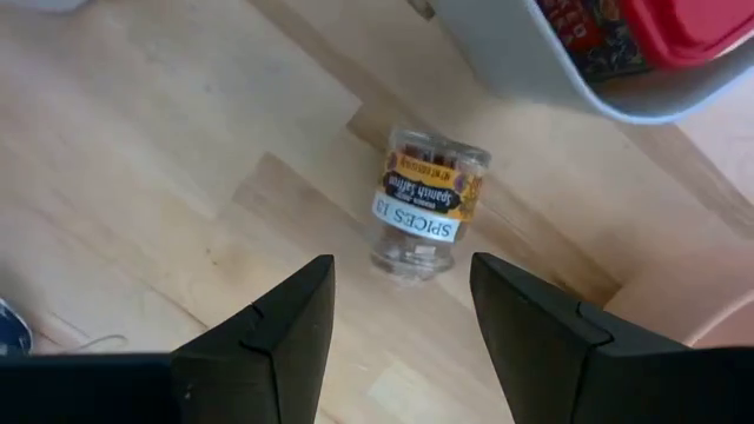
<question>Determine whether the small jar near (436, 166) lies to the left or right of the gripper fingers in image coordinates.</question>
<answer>right</answer>
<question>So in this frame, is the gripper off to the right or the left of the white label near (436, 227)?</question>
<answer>left</answer>
